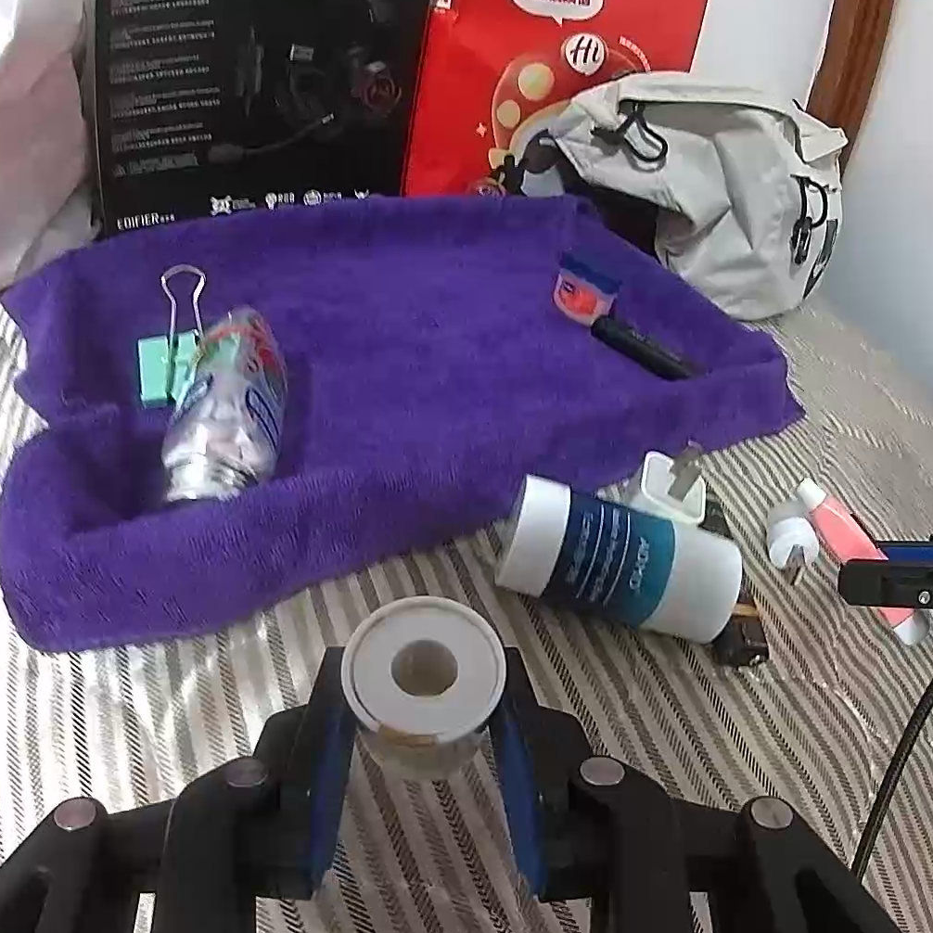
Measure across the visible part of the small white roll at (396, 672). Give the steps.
True size ≈ 2.9 cm
Opposite edges: (345, 649), (490, 716)
Apparent size = sqrt((490 - 345)^2 + (716 - 649)^2) = 160 px
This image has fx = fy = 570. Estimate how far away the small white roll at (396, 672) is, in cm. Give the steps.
Distance from the camera = focal length * true size / apparent size = 570 * 2.9 / 160 = 10.3 cm
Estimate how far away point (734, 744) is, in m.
0.153
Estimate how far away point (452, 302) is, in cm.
28.9
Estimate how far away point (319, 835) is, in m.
0.072
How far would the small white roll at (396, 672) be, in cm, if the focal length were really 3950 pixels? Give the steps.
Distance from the camera = focal length * true size / apparent size = 3950 * 2.9 / 160 = 71.6 cm
